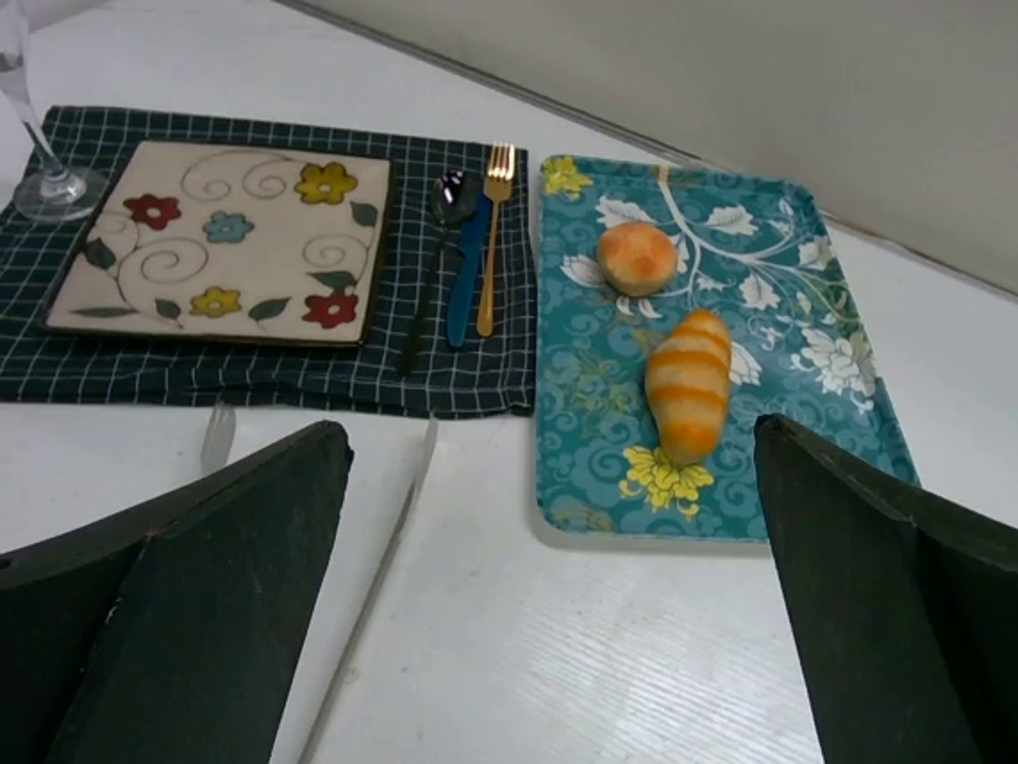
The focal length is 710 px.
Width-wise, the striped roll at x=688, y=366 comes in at 5.7 cm.
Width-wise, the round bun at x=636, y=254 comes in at 6.0 cm.
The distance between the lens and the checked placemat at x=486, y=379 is 49.4 cm.
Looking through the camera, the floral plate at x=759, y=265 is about 61.6 cm away.
